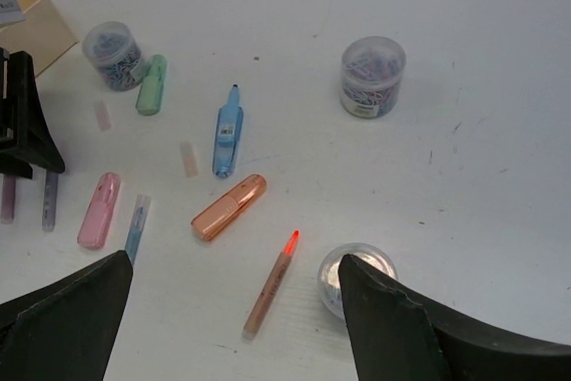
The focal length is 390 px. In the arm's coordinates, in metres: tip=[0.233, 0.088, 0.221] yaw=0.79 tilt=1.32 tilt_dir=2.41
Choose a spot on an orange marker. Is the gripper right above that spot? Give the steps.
Orange marker: pixel (264, 299)
Going straight down, the gripper lands at: (289, 338)
Offset right in the image ≈ -0.020 m
Offset up in the image ≈ 0.033 m
Image right, in the arm's axes = (cos(yaw), sin(yaw)) = (cos(0.79), sin(0.79)) = (0.704, 0.710)
Image up, in the arm's axes = (-sin(yaw), cos(yaw)) = (-0.710, 0.704)
Move = offset right × image right + offset up × image up = -0.020 × (0.704, 0.710) + 0.033 × (-0.710, 0.704) = (-0.038, 0.009) m
Target = tip + move = (0.233, 0.088) + (-0.038, 0.009) = (0.195, 0.097) m
Distance to move = √((-0.038)² + 0.009²) = 0.039 m
Lined up (within 0.02 m)? 0.039 ≥ 0.02, so no
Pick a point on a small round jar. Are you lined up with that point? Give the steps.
Small round jar: pixel (374, 62)
Going straight down, the gripper lands at: (289, 338)
Offset right in the image ≈ 0.094 m
Offset up in the image ≈ 0.241 m
Image right, in the arm's axes = (cos(yaw), sin(yaw)) = (cos(0.79), sin(0.79)) = (0.704, 0.710)
Image up, in the arm's axes = (-sin(yaw), cos(yaw)) = (-0.710, 0.704)
Move = offset right × image right + offset up × image up = 0.094 × (0.704, 0.710) + 0.241 × (-0.710, 0.704) = (-0.105, 0.236) m
Target = tip + move = (0.233, 0.088) + (-0.105, 0.236) = (0.128, 0.324) m
Distance to move = √((-0.105)² + 0.236²) = 0.258 m
Lined up (within 0.02 m)? 0.258 ≥ 0.02, so no
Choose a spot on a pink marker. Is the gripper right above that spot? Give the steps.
Pink marker: pixel (95, 226)
Going straight down, the gripper lands at: (289, 338)
Offset right in the image ≈ -0.193 m
Offset up in the image ≈ 0.113 m
Image right, in the arm's axes = (cos(yaw), sin(yaw)) = (cos(0.79), sin(0.79)) = (0.704, 0.710)
Image up, in the arm's axes = (-sin(yaw), cos(yaw)) = (-0.710, 0.704)
Move = offset right × image right + offset up × image up = -0.193 × (0.704, 0.710) + 0.113 × (-0.710, 0.704) = (-0.216, -0.057) m
Target = tip + move = (0.233, 0.088) + (-0.216, -0.057) = (0.017, 0.031) m
Distance to move = √((-0.216)² + (-0.057)²) = 0.223 m
Lined up (within 0.02 m)? 0.223 ≥ 0.02, so no
